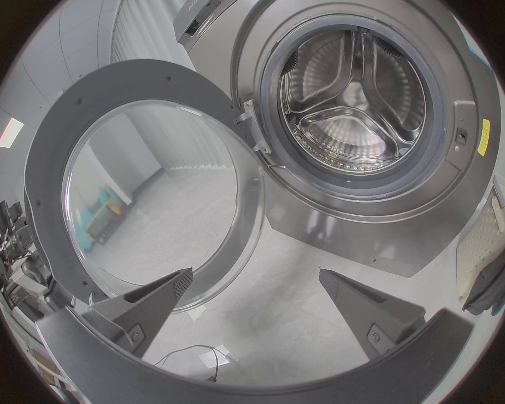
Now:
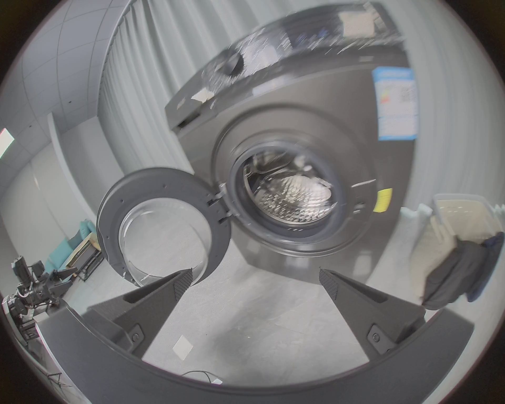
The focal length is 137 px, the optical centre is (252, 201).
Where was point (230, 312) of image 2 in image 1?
[246, 286]
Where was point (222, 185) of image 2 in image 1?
[248, 102]
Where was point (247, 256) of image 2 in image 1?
[272, 218]
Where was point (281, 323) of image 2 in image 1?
[308, 308]
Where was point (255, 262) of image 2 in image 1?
[282, 227]
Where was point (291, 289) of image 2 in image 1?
[324, 265]
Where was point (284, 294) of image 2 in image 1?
[316, 271]
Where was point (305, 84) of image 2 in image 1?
out of view
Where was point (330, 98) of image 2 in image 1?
out of view
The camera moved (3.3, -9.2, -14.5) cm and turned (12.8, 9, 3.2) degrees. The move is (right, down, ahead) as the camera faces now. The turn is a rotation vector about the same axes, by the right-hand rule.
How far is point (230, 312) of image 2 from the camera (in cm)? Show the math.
Same point in image 1: (246, 286)
Lens distortion: too large to triangulate
Depth by eye ≈ 55.2 cm
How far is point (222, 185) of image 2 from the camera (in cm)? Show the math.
Same point in image 1: (248, 102)
Lens distortion: too large to triangulate
Depth by eye ≈ 41.9 cm
